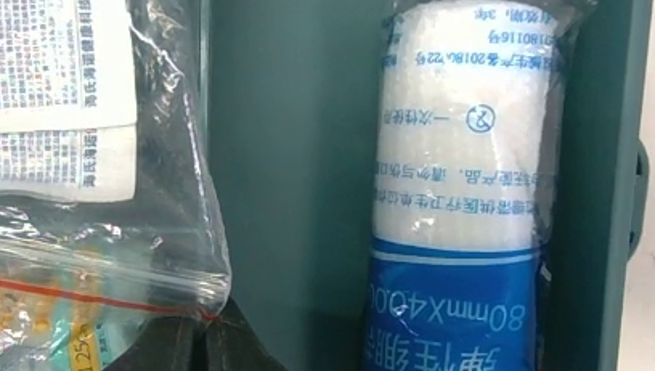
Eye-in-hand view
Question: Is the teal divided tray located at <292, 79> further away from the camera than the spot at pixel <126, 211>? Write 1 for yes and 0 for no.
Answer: 1

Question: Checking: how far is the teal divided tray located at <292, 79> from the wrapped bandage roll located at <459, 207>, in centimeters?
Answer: Close to 5.6 centimeters.

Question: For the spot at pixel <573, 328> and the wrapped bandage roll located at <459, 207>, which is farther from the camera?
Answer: The farther one is the spot at pixel <573, 328>.

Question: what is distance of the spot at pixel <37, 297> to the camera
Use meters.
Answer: Looks like 0.111 meters.

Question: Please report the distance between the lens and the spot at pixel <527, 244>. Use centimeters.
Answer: I'd estimate 12.7 centimeters.

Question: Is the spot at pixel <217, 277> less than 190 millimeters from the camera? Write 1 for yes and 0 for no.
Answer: 1

